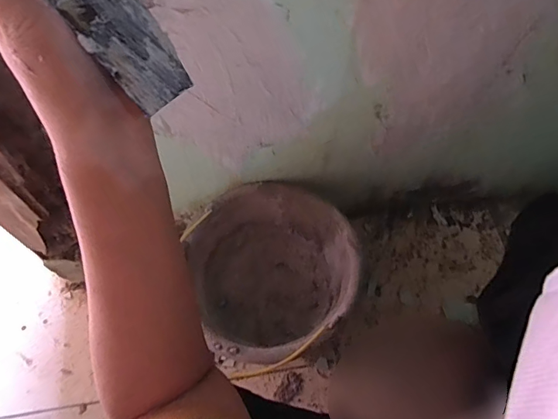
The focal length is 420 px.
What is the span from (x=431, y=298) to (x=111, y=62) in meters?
0.770

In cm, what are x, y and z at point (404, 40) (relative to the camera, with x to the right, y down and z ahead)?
(14.2, -19.2, 47.1)

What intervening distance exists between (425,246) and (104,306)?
2.367ft

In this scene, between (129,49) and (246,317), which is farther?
(246,317)

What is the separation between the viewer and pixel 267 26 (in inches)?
16.82

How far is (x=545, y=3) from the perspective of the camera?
452 millimetres

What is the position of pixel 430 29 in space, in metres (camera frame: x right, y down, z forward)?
(0.167, -0.198, 0.459)

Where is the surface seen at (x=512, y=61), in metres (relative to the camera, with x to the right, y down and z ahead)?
(0.294, -0.187, 0.527)

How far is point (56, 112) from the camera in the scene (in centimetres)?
22.3

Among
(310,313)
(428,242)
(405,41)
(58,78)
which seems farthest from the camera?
(428,242)

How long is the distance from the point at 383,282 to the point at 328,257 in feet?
0.563

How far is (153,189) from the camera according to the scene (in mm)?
278

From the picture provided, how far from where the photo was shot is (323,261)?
75.8 centimetres

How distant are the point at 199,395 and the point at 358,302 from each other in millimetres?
533

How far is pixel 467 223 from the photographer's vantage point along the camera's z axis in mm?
897

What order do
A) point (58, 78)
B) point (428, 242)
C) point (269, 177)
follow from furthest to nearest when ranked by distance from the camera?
point (428, 242)
point (269, 177)
point (58, 78)

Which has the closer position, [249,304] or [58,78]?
[58,78]

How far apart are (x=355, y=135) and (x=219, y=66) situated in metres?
0.246

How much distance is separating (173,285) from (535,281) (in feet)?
1.571

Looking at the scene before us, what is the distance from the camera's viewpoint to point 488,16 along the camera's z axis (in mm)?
456

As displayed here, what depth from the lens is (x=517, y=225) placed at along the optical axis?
55.0 centimetres

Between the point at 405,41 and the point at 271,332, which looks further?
the point at 271,332

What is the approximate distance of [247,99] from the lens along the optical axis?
1.712 ft
